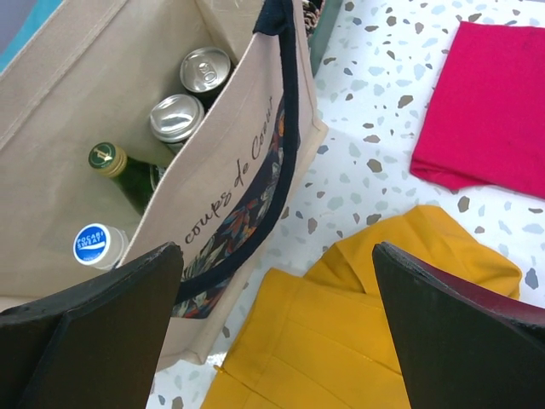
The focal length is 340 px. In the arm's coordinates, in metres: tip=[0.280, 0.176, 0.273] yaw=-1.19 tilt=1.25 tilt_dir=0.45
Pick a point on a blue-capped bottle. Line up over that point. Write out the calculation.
Blue-capped bottle: pixel (100, 244)
Where the gripper would land: (320, 300)
Gap right in the image ≈ -0.133 m
Gap up in the image ≈ 0.022 m
Image right, in the arm's axes = (cos(yaw), sin(yaw)) = (cos(-1.19), sin(-1.19)) = (0.372, -0.928)
Image up, in the arm's axes = (-sin(yaw), cos(yaw)) = (0.928, 0.372)
Move = gap right * image right + gap up * image up = -0.133 * (0.372, -0.928) + 0.022 * (0.928, 0.372) = (-0.029, 0.132) m
Goal = tip + move = (0.280, 0.176) + (-0.029, 0.132) = (0.251, 0.308) m
Length of the move = sqrt((-0.029)^2 + 0.132^2) = 0.135 m
Already lined up (within 0.02 m)? 0.135 >= 0.02, so no
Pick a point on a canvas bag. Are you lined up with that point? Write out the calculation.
Canvas bag: pixel (83, 84)
Where the gripper would land: (320, 300)
Gap right in the image ≈ -0.169 m
Gap up in the image ≈ 0.155 m
Image right, in the arm's axes = (cos(yaw), sin(yaw)) = (cos(-1.19), sin(-1.19)) = (0.372, -0.928)
Image up, in the arm's axes = (-sin(yaw), cos(yaw)) = (0.928, 0.372)
Move = gap right * image right + gap up * image up = -0.169 * (0.372, -0.928) + 0.155 * (0.928, 0.372) = (0.081, 0.214) m
Goal = tip + move = (0.280, 0.176) + (0.081, 0.214) = (0.361, 0.390) m
Length of the move = sqrt(0.081^2 + 0.214^2) = 0.229 m
Lined up (within 0.02 m)? 0.229 >= 0.02, so no
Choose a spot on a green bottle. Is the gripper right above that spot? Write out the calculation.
Green bottle: pixel (137, 178)
Where the gripper would land: (320, 300)
Gap right in the image ≈ -0.154 m
Gap up in the image ≈ 0.102 m
Image right, in the arm's axes = (cos(yaw), sin(yaw)) = (cos(-1.19), sin(-1.19)) = (0.372, -0.928)
Image up, in the arm's axes = (-sin(yaw), cos(yaw)) = (0.928, 0.372)
Move = gap right * image right + gap up * image up = -0.154 * (0.372, -0.928) + 0.102 * (0.928, 0.372) = (0.037, 0.181) m
Goal = tip + move = (0.280, 0.176) + (0.037, 0.181) = (0.317, 0.357) m
Length of the move = sqrt(0.037^2 + 0.181^2) = 0.185 m
Lined up (within 0.02 m)? 0.185 >= 0.02, so no
